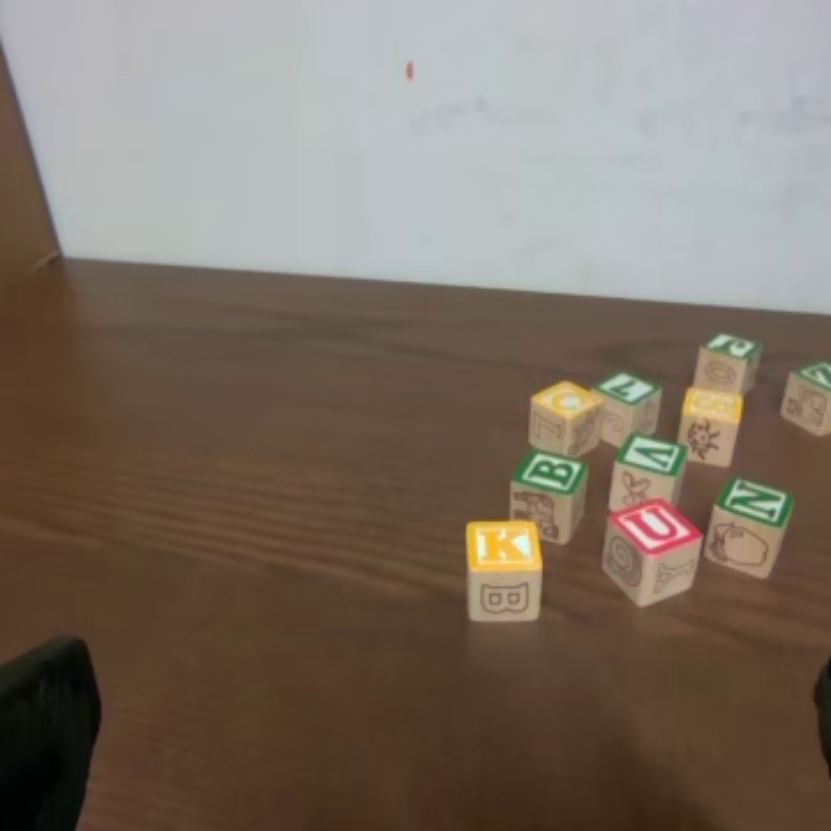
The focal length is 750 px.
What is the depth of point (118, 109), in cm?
61.9
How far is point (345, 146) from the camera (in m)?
0.593
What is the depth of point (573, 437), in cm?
40.5
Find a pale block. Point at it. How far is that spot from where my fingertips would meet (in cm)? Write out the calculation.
Where the fingertips would meet: at (443, 681), depth ≈ 9.5 cm
Pale block: at (504, 557), depth ≈ 30.6 cm
Forward = object depth - fingertip depth = 30.6 - 9.5 = 21.1 cm
Right of the fingertips ≈ 2.2 cm
Down from the fingertips ≈ 2.4 cm
Distance = sqrt(forward^2 + right^2 + down^2) = sqrt(21.1^2 + 2.2^2 + 2.4^2) = 21.3 cm
